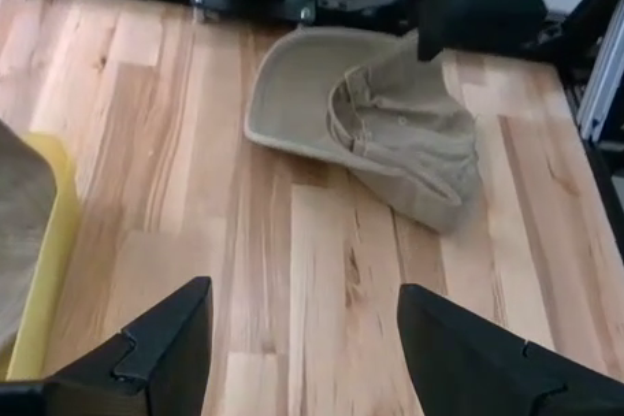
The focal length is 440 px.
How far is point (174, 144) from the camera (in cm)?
39.3
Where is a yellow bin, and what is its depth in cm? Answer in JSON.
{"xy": [15, 366], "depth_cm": 25.2}
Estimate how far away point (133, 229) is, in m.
0.351
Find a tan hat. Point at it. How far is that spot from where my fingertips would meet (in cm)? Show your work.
Where the fingertips would meet: at (323, 306), depth ≈ 11.0 cm
Tan hat: at (353, 107), depth ≈ 43.2 cm
Ahead = object depth − fingertip depth = 43.2 − 11.0 = 32.2 cm
Right of the fingertips ≈ 6.0 cm
Down from the fingertips ≈ -13.8 cm
Distance = √(ahead² + right² + down²) = √(32.2² + 6.0² + (-13.8)²) = 35.5 cm
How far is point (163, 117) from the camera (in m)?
0.404
